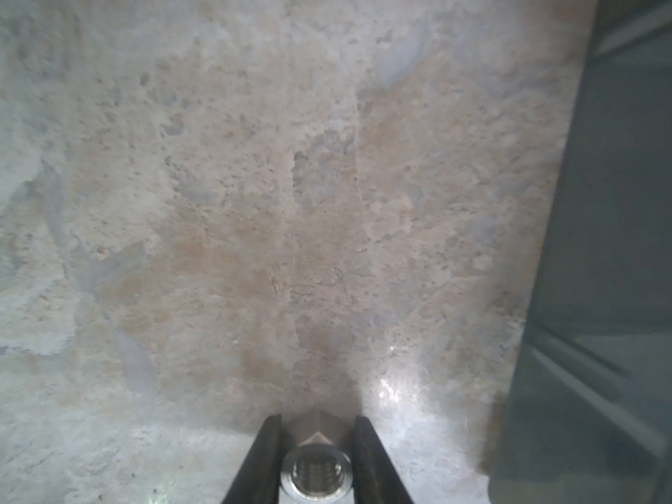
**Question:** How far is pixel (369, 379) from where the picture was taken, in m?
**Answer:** 0.092 meters.

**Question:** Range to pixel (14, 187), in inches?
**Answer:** 2.9 inches.

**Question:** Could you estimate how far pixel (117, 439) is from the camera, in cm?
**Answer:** 9.0 centimeters.

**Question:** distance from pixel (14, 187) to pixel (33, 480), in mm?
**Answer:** 100 millimeters.

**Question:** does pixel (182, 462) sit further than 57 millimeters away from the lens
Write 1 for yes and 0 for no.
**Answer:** 1

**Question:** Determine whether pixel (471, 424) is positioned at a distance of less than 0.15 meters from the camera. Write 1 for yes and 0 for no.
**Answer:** 1

